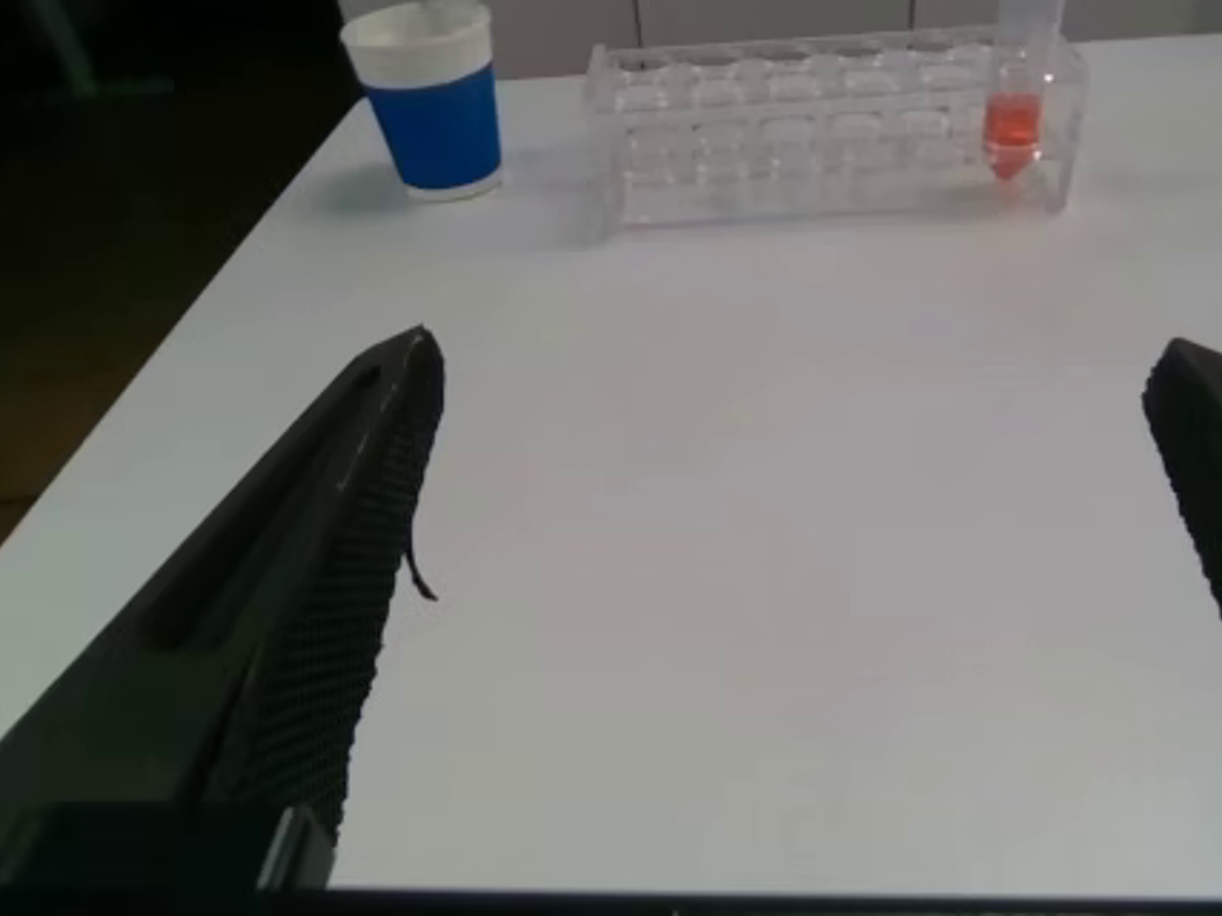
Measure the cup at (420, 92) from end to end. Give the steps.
Physical size ≈ 10.9 cm
Opposite edges: (413, 3), (430, 200)
Size in the image = √((430 - 413)² + (200 - 3)²) = 198 px
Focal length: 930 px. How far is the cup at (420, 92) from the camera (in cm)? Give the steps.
Distance from the camera = focal length · physical size / size in the image = 930 · 10.9 / 198 = 51.2 cm
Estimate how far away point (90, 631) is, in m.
0.299
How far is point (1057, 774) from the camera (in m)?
0.241
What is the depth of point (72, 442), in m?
1.642
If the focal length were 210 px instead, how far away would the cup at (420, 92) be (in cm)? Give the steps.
Distance from the camera = focal length · physical size / size in the image = 210 · 10.9 / 198 = 11.6 cm
